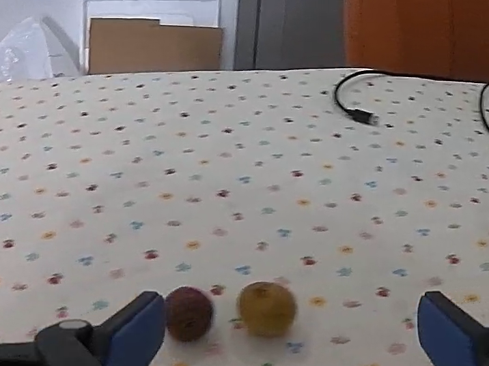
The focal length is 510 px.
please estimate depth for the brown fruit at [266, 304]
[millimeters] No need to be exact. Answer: 230 mm
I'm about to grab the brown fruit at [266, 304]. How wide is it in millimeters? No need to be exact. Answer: 27 mm
